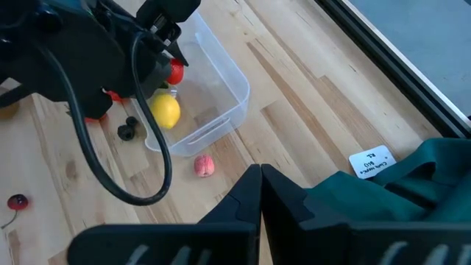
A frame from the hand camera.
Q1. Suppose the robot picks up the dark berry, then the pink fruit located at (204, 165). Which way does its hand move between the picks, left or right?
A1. Right

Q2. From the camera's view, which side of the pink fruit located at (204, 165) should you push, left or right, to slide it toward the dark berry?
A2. Right

